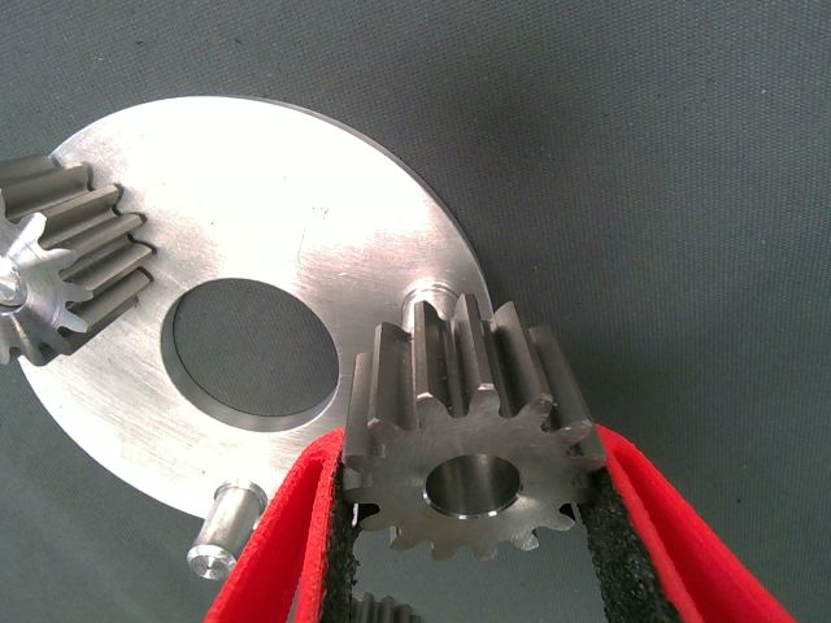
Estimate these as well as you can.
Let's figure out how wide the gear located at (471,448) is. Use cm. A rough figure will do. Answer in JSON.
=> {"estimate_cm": 4}
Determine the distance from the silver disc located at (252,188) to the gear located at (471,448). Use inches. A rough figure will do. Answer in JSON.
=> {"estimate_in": 3}
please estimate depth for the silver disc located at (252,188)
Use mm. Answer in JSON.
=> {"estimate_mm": 119}
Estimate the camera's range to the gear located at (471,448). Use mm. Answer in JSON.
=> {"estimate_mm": 77}
